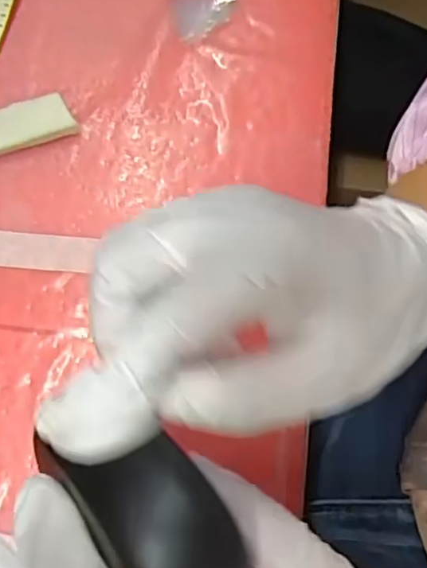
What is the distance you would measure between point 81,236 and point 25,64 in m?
0.114

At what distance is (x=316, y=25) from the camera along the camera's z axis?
1.199ft

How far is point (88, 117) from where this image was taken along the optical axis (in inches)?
12.98

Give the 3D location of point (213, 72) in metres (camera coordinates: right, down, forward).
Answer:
(-0.001, -0.119, 0.345)

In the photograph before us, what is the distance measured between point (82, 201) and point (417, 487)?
0.703 feet

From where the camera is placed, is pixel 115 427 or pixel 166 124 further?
pixel 166 124

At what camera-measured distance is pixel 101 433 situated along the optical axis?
0.160 meters

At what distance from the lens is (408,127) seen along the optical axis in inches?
11.37

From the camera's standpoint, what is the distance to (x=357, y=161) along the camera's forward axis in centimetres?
55.7

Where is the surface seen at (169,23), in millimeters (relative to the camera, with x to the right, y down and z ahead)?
(-26, -149, 349)

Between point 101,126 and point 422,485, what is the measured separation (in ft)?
0.792

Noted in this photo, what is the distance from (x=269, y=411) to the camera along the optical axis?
17.3 centimetres

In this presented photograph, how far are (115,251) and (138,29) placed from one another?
217 millimetres

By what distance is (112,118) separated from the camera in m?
0.329

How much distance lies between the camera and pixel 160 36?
1.135 feet

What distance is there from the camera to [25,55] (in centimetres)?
34.3

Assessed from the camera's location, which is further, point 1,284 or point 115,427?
point 1,284

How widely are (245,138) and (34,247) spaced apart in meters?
0.127

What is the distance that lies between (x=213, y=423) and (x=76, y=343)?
13.4 centimetres

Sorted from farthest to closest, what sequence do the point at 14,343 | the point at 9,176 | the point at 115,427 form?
the point at 9,176 > the point at 14,343 > the point at 115,427

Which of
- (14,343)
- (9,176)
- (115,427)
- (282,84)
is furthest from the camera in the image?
(282,84)

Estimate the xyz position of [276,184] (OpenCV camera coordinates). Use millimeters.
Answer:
(33, -52, 324)

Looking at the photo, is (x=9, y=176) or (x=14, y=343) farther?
(x=9, y=176)
